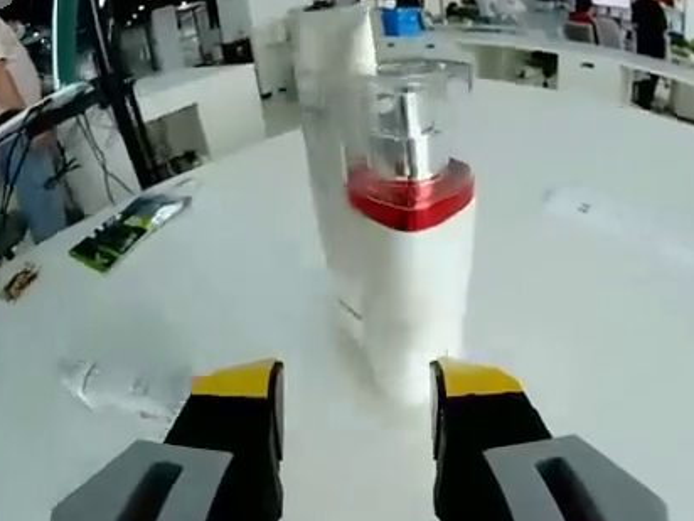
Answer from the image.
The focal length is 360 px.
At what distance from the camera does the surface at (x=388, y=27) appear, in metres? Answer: 2.589
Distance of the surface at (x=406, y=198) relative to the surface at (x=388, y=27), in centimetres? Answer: 318.6
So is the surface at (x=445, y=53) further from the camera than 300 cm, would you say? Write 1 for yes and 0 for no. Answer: 0
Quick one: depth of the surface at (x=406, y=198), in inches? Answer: 4.2
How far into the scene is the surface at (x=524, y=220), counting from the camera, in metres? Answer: 0.308
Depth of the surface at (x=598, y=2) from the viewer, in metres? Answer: 2.760
